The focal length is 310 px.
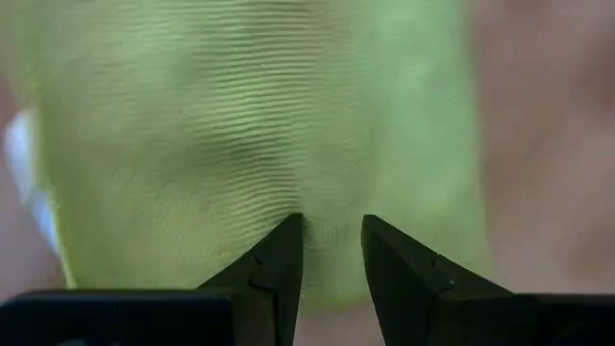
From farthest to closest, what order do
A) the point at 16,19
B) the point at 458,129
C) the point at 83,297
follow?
1. the point at 458,129
2. the point at 16,19
3. the point at 83,297

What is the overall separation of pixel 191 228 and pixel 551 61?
163mm

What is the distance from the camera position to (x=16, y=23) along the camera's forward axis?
0.280 ft

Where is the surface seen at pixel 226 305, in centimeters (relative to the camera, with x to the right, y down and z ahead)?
(-0.9, 1.4, 3.4)

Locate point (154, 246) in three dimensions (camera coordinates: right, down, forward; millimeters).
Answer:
(-49, 22, 98)

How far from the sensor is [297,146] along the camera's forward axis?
10.5 centimetres

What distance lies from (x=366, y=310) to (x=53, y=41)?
13.6 cm

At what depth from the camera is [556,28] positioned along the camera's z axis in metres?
0.135

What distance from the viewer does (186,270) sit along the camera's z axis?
0.100 meters

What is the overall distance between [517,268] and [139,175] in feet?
0.523

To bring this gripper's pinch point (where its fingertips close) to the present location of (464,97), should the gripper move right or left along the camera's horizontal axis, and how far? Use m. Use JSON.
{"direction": "right", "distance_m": 0.052}

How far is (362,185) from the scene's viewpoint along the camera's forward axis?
0.115m

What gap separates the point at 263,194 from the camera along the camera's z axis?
10.3 centimetres

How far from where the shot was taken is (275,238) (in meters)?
0.082

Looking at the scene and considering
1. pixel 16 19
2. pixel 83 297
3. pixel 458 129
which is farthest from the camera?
pixel 458 129

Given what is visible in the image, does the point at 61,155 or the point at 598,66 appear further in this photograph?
the point at 598,66

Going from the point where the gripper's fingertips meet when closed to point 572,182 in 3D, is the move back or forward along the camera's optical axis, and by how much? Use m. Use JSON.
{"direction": "forward", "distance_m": 0.035}

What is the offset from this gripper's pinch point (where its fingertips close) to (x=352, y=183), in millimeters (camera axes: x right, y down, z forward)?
(5, -16, 4)

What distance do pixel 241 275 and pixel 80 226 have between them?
0.064 meters

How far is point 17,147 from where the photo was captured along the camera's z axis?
3.46 inches

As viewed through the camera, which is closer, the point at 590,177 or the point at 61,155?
the point at 61,155

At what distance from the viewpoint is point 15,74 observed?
8.6 cm

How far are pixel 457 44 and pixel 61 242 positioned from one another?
0.507ft

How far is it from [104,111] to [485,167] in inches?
5.59

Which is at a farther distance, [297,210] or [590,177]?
[590,177]

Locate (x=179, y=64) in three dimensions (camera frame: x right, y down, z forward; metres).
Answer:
(-0.040, -0.034, 0.095)

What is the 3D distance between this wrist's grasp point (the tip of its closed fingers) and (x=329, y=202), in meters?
0.010
